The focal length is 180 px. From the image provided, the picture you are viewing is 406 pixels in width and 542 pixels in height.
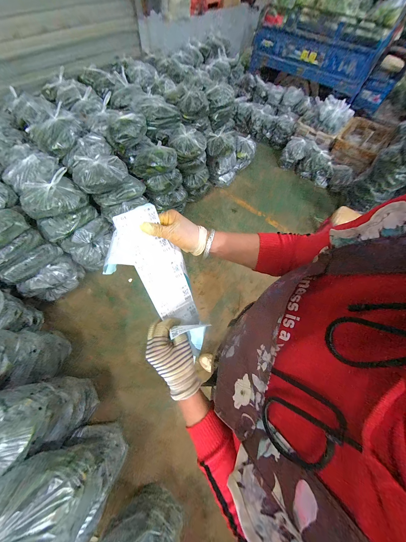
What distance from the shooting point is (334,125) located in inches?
70.01

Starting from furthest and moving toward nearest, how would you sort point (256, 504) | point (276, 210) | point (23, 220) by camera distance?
point (276, 210) > point (23, 220) > point (256, 504)

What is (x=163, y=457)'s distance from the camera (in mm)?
1023

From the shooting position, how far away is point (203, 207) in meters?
1.814

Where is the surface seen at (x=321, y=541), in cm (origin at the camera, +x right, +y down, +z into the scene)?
(7.9, 18.0, 12.0)

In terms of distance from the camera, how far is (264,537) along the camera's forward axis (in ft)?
0.421

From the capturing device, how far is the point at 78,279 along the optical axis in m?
1.401

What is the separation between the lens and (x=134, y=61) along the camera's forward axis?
1.596 m

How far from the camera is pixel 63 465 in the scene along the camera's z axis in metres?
0.662

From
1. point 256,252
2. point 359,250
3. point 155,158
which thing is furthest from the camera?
point 155,158

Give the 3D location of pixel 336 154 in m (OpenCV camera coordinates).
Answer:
(1.295, -1.132, 1.781)

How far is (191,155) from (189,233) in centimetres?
142.8

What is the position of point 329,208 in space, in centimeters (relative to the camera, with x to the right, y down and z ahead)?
(116.0, -57.3, 168.0)

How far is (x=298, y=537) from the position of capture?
0.418ft

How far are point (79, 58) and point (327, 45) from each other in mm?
2189

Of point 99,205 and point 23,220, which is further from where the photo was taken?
point 99,205

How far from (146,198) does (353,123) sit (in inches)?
86.98

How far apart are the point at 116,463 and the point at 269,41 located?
136.41 inches

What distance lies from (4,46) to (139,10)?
1.105 meters

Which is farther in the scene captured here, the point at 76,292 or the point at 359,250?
the point at 76,292

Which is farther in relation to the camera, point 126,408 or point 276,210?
point 276,210

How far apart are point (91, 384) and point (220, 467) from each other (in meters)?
1.147

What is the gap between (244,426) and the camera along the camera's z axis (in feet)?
0.666
